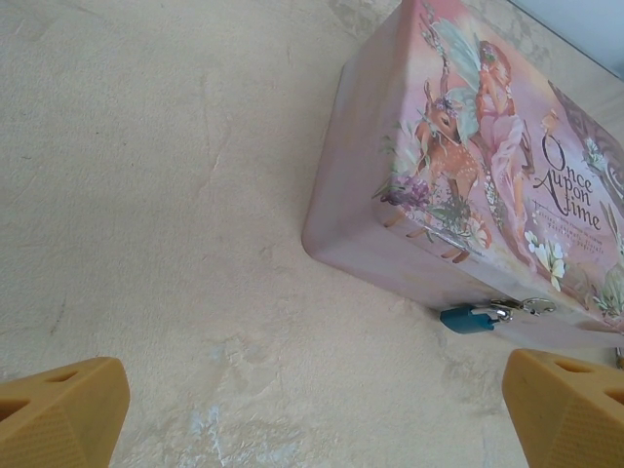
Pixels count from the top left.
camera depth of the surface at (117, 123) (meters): 0.201
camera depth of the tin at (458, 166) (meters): 0.197
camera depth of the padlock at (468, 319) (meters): 0.245
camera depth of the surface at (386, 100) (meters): 0.201
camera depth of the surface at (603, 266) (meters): 0.248
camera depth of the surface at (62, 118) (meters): 0.188
